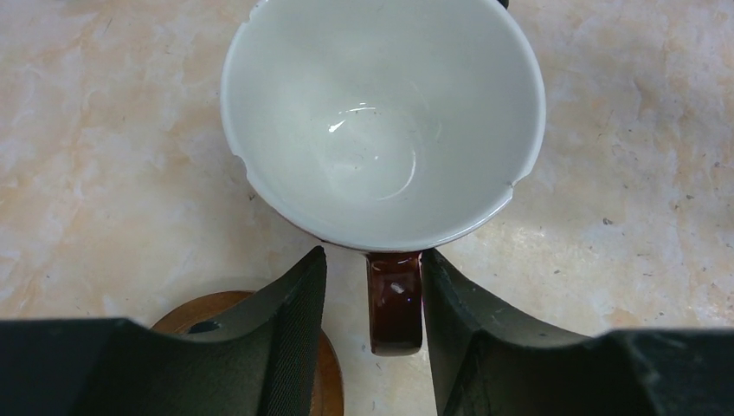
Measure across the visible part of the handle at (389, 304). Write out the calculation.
True span ≈ 1.7 cm
Edge pixels: (369, 305), (421, 303)
Span in the image = √((421 − 369)² + (305 − 303)²) = 52 px
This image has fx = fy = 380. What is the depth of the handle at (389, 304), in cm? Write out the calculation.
Depth = focal length × true span ÷ span in the image = 380 × 1.7 ÷ 52 = 12.4 cm
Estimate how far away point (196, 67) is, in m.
0.217
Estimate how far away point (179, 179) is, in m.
0.206
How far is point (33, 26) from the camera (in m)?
0.214
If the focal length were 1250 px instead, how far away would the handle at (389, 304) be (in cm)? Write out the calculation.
Depth = focal length × true span ÷ span in the image = 1250 × 1.7 ÷ 52 = 40.9 cm
